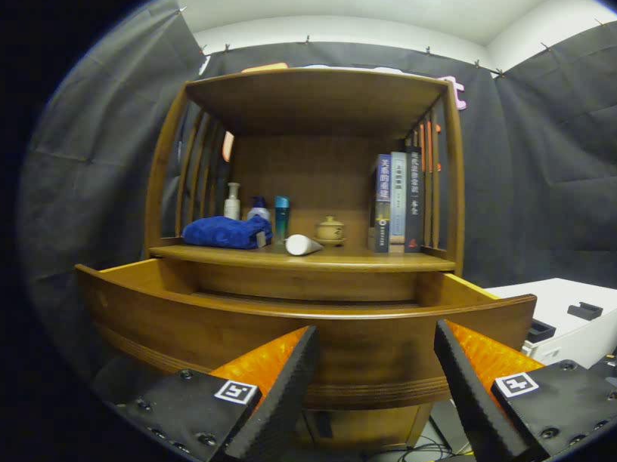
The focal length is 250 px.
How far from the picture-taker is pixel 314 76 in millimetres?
402

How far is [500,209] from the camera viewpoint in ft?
3.367

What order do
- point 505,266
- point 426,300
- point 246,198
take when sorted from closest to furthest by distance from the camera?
1. point 426,300
2. point 246,198
3. point 505,266

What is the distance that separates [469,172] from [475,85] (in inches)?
30.60

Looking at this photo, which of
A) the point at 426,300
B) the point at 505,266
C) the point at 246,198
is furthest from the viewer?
the point at 505,266

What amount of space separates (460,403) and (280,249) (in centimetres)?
50.9

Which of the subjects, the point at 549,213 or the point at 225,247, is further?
the point at 549,213

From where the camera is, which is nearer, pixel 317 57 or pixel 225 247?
pixel 225 247

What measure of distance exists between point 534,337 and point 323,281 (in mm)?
458

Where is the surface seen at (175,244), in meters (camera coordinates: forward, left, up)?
(0.502, 0.307, -0.033)

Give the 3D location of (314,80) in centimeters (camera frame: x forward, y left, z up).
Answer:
(41.4, 1.0, 34.5)

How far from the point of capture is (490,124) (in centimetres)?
104.8

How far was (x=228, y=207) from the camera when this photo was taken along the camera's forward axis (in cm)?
71.7

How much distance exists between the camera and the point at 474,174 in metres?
1.062

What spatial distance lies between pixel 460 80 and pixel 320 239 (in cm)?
151.5

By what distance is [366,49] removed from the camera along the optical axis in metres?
1.186

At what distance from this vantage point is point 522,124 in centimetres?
95.7

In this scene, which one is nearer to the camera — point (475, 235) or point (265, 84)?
point (265, 84)

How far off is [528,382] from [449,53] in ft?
7.259

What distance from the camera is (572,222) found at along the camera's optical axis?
68.3 centimetres

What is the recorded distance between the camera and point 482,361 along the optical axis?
0.077m

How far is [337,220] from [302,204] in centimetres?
12.0

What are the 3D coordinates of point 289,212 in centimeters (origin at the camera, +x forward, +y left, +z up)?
(75.2, 6.0, 6.4)
